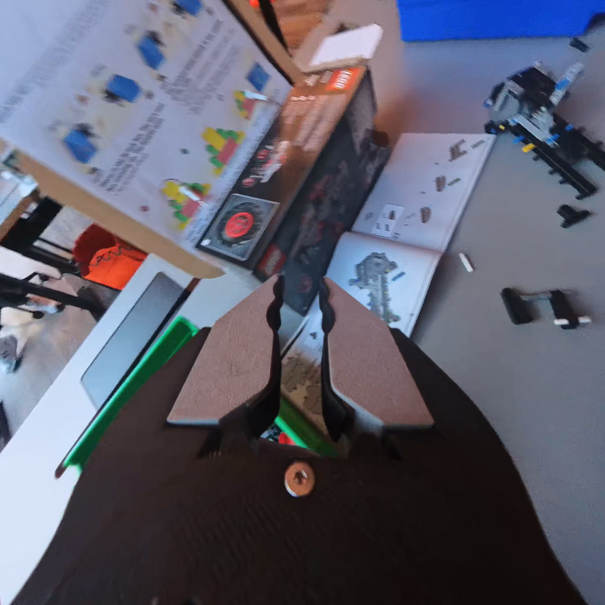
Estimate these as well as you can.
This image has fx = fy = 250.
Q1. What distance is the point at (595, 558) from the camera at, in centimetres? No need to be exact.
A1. 19

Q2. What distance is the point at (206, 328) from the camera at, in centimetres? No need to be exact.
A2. 9

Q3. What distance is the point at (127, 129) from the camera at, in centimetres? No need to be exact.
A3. 28

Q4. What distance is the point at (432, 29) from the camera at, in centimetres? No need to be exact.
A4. 43

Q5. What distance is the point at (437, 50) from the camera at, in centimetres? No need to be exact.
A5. 43

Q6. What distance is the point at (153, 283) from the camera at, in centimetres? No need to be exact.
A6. 50

